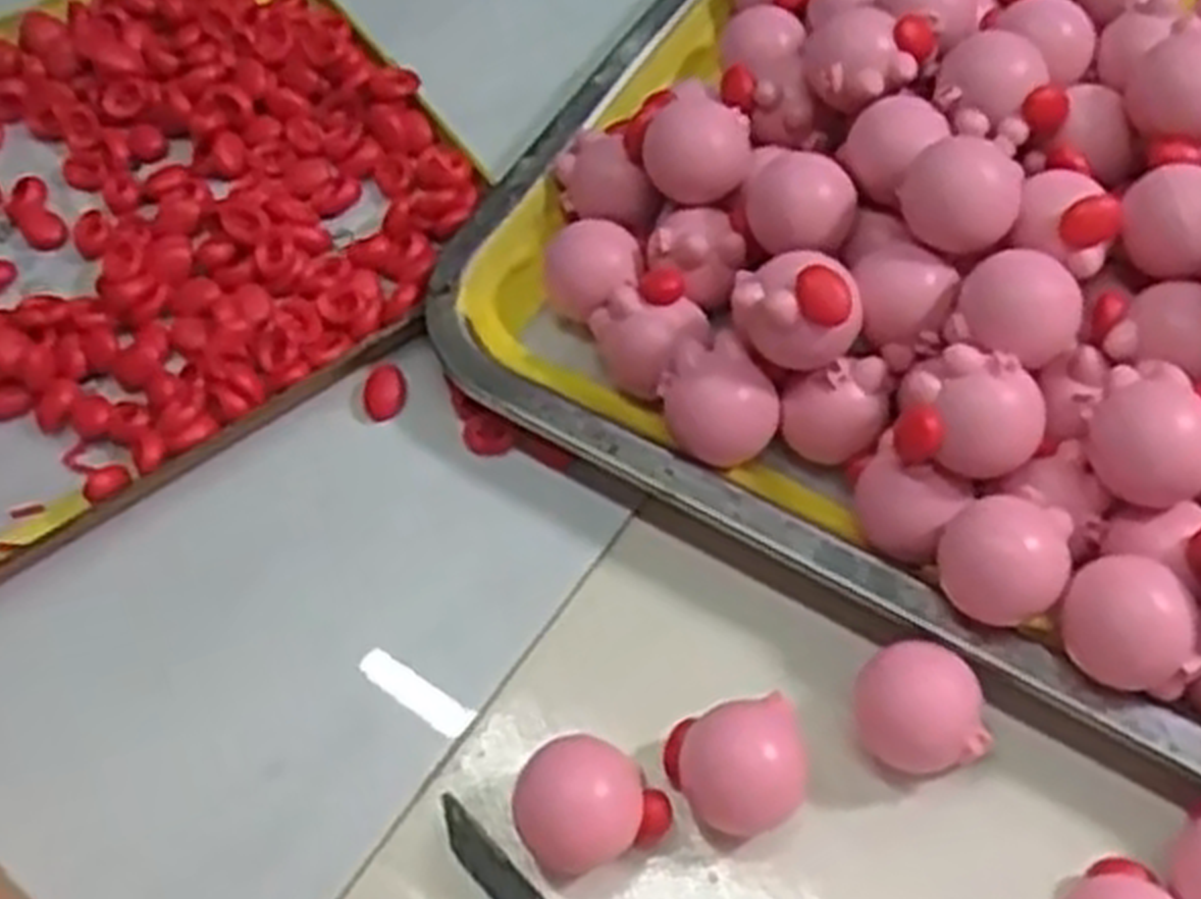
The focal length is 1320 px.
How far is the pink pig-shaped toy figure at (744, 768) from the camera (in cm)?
30.7
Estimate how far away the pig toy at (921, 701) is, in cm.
31.0
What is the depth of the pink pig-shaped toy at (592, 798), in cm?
30.4
